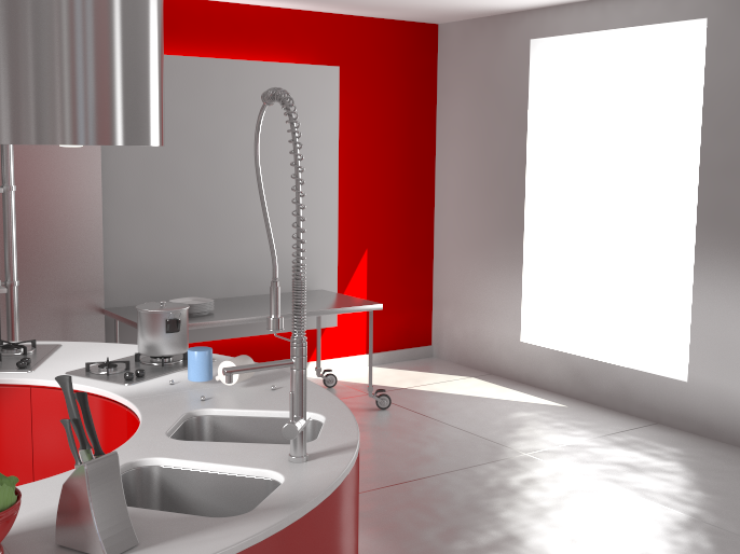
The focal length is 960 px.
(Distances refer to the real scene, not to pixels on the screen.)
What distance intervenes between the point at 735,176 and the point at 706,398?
1291 millimetres

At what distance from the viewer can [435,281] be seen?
7.56 m

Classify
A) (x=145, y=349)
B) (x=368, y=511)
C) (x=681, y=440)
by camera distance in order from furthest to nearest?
(x=681, y=440), (x=368, y=511), (x=145, y=349)

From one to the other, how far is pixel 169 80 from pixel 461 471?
2911mm

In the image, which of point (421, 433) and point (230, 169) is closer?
point (421, 433)

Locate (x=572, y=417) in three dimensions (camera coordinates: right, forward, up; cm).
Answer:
(126, 597, -87)

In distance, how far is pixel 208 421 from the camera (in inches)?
112

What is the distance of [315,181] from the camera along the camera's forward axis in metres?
6.50

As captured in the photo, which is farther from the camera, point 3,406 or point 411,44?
point 411,44

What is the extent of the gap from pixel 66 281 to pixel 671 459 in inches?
139

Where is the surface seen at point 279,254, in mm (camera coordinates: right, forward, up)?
(-605, 6408, 149)

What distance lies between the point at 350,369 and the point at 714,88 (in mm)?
3264

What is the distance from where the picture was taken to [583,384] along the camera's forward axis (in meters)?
6.36

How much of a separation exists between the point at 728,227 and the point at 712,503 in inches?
64.1

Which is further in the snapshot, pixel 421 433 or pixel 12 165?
pixel 421 433

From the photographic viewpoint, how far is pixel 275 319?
2.42m

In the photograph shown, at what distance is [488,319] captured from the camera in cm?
708

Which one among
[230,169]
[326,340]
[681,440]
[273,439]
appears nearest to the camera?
[273,439]

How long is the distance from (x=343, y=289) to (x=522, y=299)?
1316 mm

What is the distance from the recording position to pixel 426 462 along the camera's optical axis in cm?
508

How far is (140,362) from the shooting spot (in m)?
3.40

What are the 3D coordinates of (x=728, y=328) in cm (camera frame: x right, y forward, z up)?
(202, 543, -29)

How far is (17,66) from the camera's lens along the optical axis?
2.99 m
